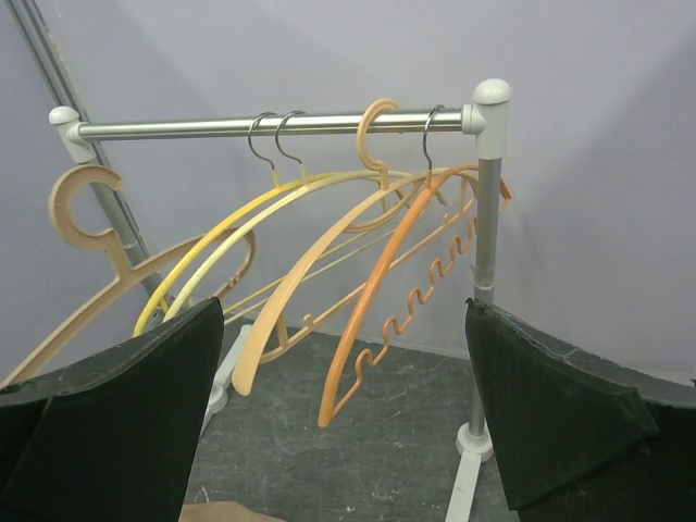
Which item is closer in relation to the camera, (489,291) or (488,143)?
(488,143)

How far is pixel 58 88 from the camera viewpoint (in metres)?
0.784

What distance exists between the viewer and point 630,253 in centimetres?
62.7

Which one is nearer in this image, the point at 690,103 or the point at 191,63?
the point at 690,103

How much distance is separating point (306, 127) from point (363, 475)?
0.540m

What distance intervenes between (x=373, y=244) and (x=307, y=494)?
42.0 cm

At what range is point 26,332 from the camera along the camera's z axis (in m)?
0.809

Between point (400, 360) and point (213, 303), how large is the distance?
744mm

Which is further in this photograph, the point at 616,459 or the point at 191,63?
the point at 191,63

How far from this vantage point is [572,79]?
1.704ft

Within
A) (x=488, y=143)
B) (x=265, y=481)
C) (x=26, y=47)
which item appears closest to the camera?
(x=488, y=143)

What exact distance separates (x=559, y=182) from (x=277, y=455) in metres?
0.616

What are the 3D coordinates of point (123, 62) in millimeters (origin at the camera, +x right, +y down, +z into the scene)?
(-388, -345, 726)

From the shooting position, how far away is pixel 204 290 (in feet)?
3.371

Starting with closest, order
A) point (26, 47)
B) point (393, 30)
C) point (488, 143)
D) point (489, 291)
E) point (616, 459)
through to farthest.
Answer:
point (616, 459) < point (488, 143) < point (489, 291) < point (393, 30) < point (26, 47)

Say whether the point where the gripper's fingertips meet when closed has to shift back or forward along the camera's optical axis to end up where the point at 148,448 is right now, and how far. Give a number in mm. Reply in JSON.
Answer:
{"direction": "back", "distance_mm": 56}

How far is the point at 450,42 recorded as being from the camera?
0.537 metres

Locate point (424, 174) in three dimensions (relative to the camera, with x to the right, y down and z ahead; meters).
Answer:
(0.082, -0.094, 0.453)

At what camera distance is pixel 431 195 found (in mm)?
400

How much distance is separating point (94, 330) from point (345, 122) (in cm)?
83.7

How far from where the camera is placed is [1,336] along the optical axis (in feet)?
2.522

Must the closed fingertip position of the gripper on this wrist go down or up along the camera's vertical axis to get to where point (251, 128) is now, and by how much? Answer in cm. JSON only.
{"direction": "up", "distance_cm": 14.9}

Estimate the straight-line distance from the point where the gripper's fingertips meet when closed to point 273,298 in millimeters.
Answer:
223

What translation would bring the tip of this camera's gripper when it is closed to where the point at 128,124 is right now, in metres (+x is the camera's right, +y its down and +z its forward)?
(-0.244, -0.171, 0.323)

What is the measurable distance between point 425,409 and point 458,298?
20.6 centimetres

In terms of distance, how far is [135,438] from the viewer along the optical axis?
8.8 centimetres

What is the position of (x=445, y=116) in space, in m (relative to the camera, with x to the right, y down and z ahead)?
(0.083, -0.124, 0.360)
